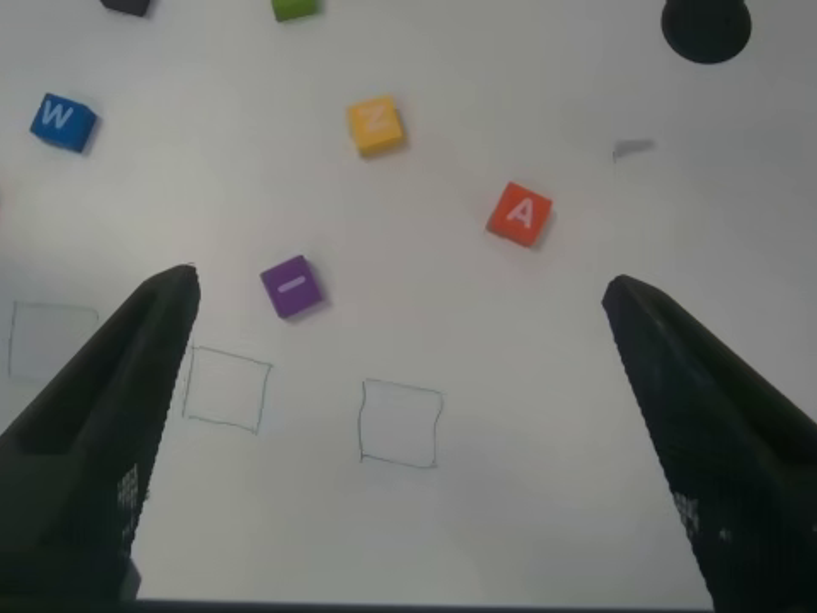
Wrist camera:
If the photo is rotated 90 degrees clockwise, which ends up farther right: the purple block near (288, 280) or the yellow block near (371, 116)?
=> the yellow block
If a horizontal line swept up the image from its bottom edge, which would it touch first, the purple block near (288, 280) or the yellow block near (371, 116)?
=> the purple block
